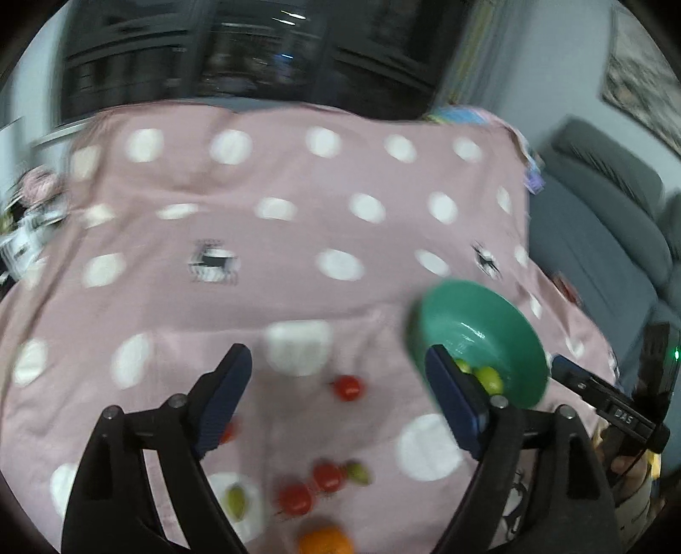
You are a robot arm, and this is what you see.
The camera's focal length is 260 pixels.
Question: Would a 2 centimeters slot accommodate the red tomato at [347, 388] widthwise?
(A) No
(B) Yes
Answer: A

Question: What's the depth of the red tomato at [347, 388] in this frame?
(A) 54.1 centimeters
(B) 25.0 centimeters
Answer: B

